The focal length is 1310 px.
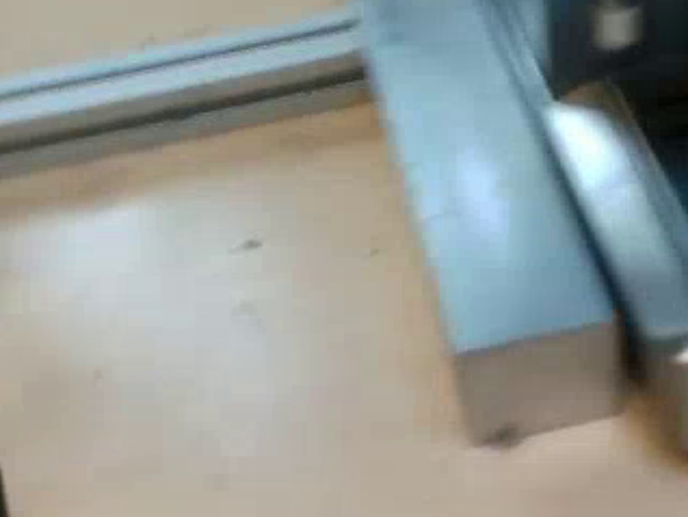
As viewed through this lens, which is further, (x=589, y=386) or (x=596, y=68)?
(x=596, y=68)

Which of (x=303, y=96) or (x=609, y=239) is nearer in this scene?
(x=609, y=239)

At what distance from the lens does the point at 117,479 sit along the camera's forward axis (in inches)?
17.29

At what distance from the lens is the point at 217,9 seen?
605 millimetres

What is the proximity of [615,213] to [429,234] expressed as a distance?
0.06 metres

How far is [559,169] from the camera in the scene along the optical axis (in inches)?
17.44

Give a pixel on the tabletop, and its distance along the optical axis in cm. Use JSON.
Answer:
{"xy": [180, 435], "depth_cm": 44.7}

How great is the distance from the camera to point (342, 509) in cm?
41.8

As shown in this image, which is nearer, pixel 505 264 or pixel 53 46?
pixel 505 264

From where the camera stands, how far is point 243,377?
0.46 metres

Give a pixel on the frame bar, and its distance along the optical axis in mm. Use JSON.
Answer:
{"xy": [472, 219], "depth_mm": 427}

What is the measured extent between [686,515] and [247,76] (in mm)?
251

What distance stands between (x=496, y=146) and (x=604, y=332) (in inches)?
3.48

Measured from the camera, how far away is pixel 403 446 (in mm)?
430

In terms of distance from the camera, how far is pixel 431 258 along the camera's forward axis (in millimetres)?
419

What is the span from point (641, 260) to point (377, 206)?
134 millimetres

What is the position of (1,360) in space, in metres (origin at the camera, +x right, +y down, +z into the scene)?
(-0.121, 0.036, 0.483)

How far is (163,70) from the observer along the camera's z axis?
1.784 ft

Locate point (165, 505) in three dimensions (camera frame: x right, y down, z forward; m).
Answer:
(-0.057, 0.079, 0.430)
